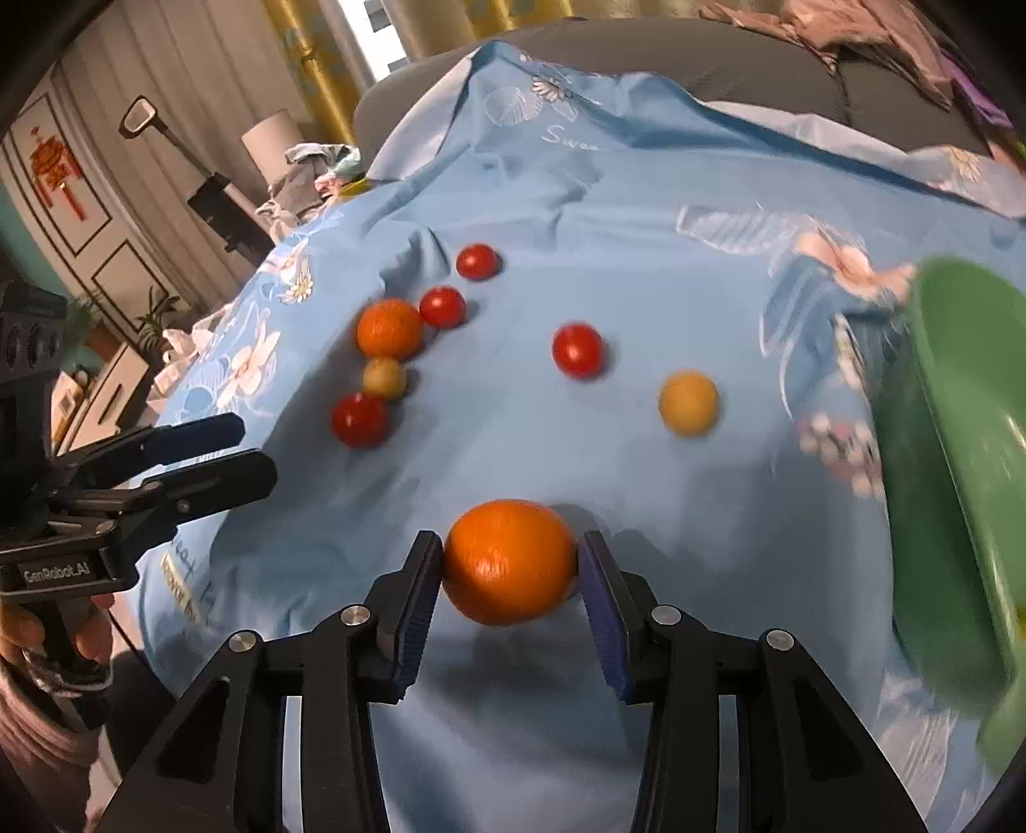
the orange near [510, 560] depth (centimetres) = 9.7
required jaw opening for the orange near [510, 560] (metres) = 0.037
